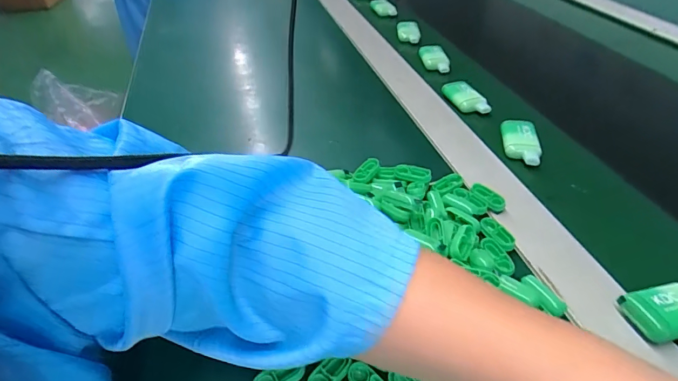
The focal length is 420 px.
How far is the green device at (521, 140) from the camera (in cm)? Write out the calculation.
Edge pixels: (527, 120), (527, 165)
Real size: about 4.8 cm
Size in pixels = 165 - 120 = 45 px
Depth = focal length * real size / size in pixels = 420 * 4.8 / 45 = 44.8 cm
